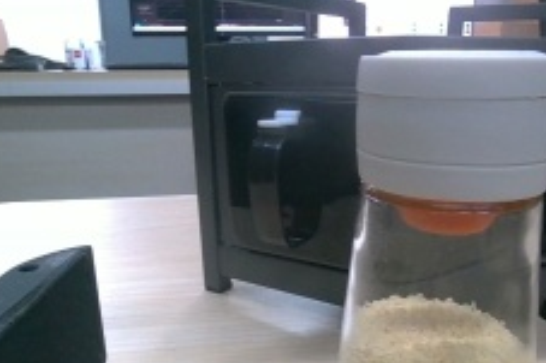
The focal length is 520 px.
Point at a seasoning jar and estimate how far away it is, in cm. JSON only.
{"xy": [458, 106], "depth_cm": 13.1}
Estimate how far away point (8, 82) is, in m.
1.403
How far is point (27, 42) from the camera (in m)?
3.594
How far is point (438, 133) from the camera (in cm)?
13.5
